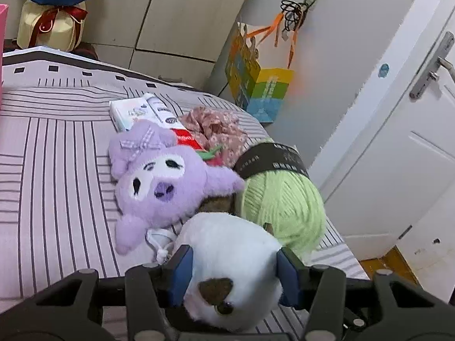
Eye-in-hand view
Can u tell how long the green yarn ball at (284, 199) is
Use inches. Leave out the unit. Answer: 3.2
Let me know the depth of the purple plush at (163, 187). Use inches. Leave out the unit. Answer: 8.4
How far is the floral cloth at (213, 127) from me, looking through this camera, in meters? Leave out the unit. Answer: 0.310
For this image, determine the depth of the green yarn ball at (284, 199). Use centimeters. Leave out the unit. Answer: 23.3
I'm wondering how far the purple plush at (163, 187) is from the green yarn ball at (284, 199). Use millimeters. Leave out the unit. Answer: 96
